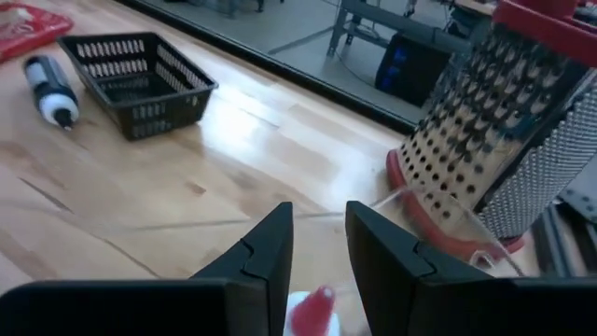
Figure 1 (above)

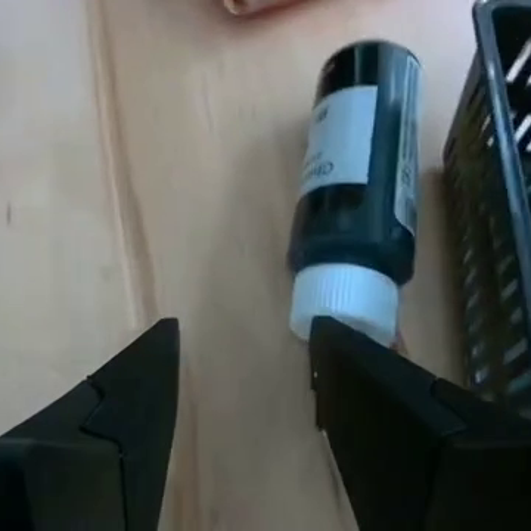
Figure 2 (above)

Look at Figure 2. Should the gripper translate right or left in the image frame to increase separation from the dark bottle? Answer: Left.
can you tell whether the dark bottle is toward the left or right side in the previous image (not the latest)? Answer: Left.
